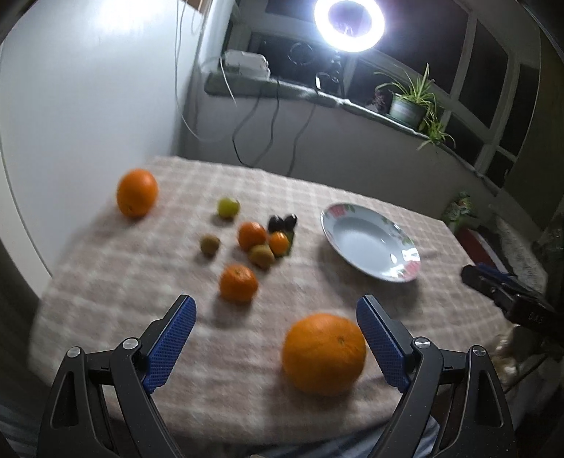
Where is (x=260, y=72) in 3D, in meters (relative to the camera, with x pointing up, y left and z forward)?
(0.492, 0.065, 0.574)

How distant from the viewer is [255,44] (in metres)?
1.024

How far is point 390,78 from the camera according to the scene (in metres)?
1.117

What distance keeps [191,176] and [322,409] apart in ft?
1.347

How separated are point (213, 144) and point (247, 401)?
2.315 ft

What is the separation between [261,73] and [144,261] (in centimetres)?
64.2

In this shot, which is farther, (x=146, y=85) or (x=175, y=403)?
(x=146, y=85)

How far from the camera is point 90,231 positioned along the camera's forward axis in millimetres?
226

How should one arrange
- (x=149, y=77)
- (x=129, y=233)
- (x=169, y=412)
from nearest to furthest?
(x=169, y=412) < (x=129, y=233) < (x=149, y=77)

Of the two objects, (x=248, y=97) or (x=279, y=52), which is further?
(x=279, y=52)

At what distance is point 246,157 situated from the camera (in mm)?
705

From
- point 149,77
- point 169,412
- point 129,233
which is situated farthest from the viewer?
point 149,77

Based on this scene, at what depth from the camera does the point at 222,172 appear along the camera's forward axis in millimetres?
427

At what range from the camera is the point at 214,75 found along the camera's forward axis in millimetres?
537

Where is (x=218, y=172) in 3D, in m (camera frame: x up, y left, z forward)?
(0.115, 0.126, 0.425)

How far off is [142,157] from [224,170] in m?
0.194

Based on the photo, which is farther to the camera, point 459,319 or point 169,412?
point 459,319

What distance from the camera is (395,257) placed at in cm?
33.2

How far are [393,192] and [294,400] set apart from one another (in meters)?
0.854

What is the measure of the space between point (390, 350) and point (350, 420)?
0.471 feet

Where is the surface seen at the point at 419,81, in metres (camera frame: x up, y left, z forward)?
(0.593, -0.549, 0.619)

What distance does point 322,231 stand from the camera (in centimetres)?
35.5

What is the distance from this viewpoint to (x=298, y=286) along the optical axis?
0.837 feet
